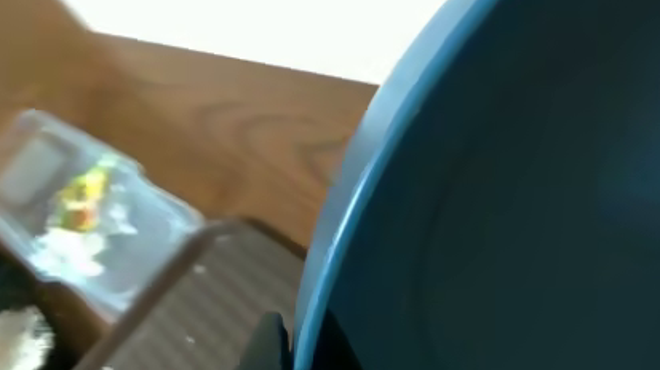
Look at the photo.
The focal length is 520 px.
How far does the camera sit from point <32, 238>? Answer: Roughly 23.3 inches.
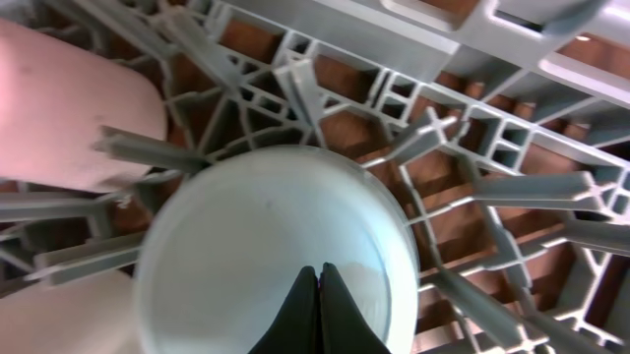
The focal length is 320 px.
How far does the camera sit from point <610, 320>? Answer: Roughly 6.9 inches.
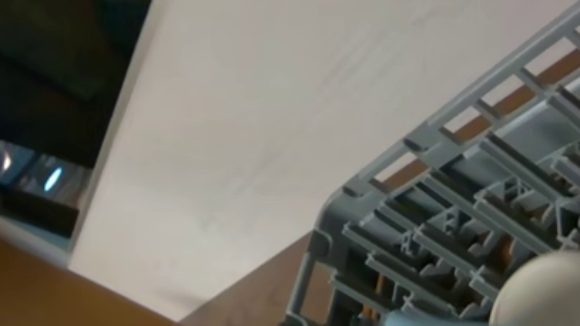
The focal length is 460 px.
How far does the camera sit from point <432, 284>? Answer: Roughly 14.2 inches.
